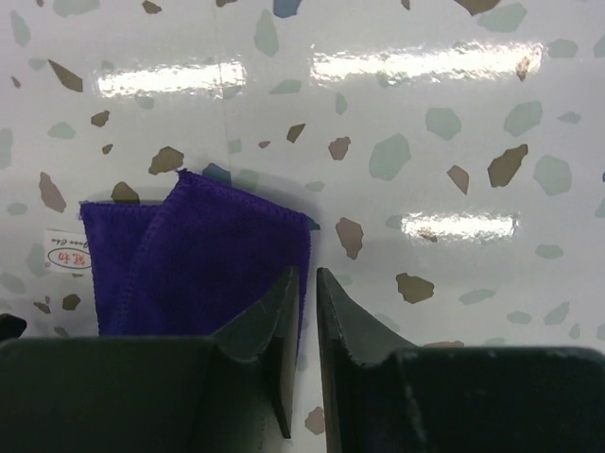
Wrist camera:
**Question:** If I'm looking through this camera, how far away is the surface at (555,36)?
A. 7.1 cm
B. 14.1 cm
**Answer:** B

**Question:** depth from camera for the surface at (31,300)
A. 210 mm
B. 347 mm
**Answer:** A

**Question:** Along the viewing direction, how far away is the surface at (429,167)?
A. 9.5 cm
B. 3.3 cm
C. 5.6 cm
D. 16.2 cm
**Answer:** D

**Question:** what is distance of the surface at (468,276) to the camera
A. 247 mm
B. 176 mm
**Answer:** B

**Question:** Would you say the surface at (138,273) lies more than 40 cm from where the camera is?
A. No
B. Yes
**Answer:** A

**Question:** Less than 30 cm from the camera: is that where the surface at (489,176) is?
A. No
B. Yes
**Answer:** B

